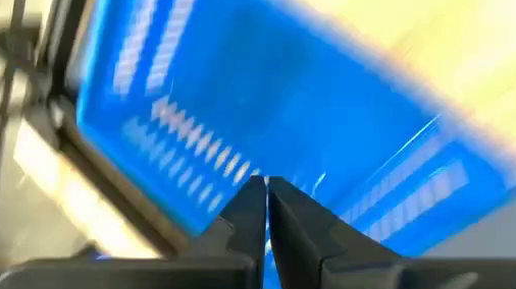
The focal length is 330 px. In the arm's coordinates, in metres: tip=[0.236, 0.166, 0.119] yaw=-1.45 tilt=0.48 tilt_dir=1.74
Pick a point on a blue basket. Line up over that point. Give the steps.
Blue basket: at (231, 94)
Where the gripper would land: (325, 120)
Offset right in the picture ≈ -0.055 m
Offset up in the picture ≈ 0.009 m
Picture right, in the arm's axes = (cos(yaw), sin(yaw)) = (cos(-1.45), sin(-1.45)) = (0.121, -0.993)
Picture up, in the arm's axes = (-sin(yaw), cos(yaw)) = (0.993, 0.121)
Move = offset right × picture right + offset up × picture up = -0.055 × (0.121, -0.993) + 0.009 × (0.993, 0.121) = (0.002, 0.056) m
Target = tip + move = (0.236, 0.166) + (0.002, 0.056) = (0.238, 0.222) m
Distance to move = √(0.002² + 0.056²) = 0.056 m
Lined up before moving (within 0.02 m)? 0.056 ≥ 0.02, so no
